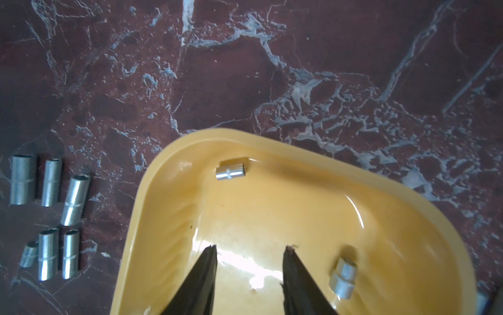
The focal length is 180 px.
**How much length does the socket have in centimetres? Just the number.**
2.6

